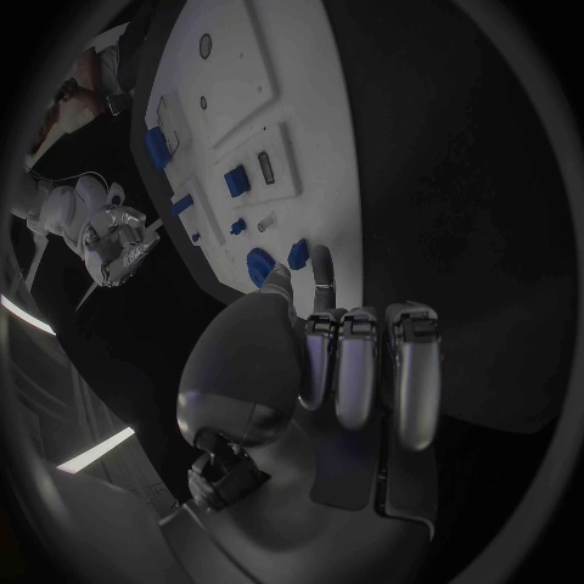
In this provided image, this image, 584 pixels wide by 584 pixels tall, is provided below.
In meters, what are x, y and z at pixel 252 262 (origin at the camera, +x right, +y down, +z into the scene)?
(-0.061, -0.037, 0.233)

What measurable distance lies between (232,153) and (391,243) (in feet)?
0.54

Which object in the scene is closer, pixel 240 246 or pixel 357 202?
pixel 357 202

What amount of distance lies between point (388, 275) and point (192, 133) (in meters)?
0.28

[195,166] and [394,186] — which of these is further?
[195,166]

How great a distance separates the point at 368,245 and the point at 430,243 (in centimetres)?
5.4

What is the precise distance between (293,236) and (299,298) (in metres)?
0.09

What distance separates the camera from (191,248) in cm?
45.0

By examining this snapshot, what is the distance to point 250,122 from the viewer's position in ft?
0.38

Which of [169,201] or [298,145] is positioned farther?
[169,201]

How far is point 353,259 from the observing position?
0.484 feet

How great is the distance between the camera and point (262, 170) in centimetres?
13.3

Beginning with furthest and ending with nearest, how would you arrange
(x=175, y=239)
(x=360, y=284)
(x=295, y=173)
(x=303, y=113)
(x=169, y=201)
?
(x=175, y=239) → (x=169, y=201) → (x=360, y=284) → (x=295, y=173) → (x=303, y=113)

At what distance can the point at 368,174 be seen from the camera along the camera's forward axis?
0.332 ft

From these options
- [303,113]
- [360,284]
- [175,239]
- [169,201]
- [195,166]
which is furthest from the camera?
[175,239]

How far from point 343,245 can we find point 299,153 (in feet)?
0.25

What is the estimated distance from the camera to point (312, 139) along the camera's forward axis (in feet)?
0.34

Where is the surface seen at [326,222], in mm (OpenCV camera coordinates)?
(29, -52, 141)

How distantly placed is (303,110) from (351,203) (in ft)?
0.23

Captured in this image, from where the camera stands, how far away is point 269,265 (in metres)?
0.21

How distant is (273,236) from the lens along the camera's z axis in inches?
7.66

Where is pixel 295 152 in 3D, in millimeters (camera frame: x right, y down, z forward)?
(1, -93, 116)

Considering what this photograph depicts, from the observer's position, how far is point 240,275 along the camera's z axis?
318 millimetres
